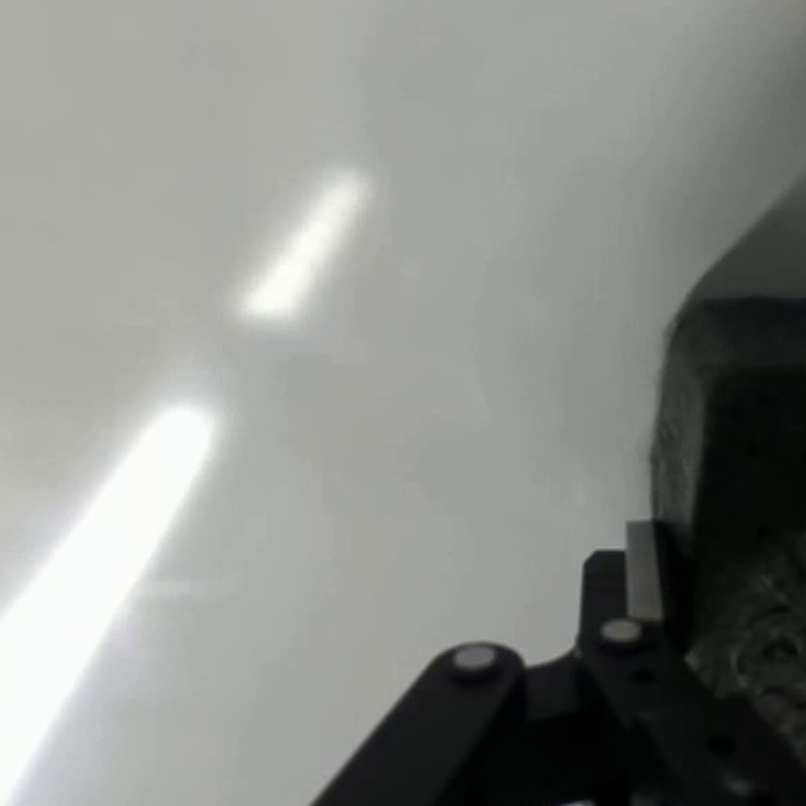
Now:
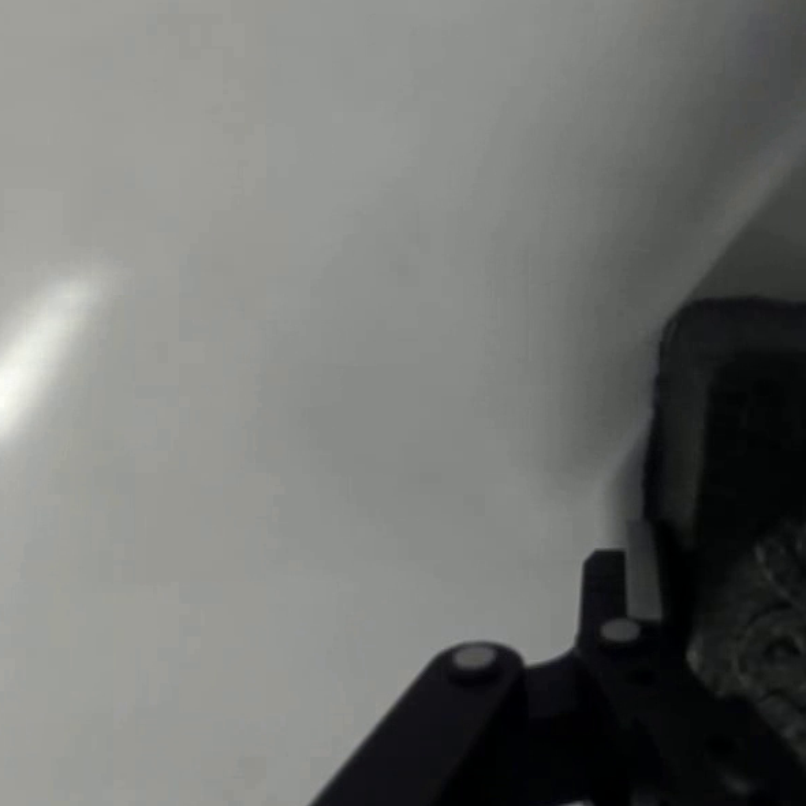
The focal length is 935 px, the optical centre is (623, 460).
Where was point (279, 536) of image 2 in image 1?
hidden
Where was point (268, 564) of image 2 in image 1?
hidden
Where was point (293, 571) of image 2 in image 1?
hidden
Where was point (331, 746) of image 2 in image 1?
hidden
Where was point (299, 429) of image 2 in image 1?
hidden
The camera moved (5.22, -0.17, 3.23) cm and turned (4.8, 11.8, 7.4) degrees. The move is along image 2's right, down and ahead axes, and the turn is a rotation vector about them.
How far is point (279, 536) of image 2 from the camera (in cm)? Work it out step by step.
Same point in image 1: hidden, so can't triangulate
Depth by eye ≈ 18.2 cm
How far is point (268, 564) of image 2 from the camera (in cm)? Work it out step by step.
Same point in image 1: hidden, so can't triangulate
Depth by eye ≈ 18.4 cm
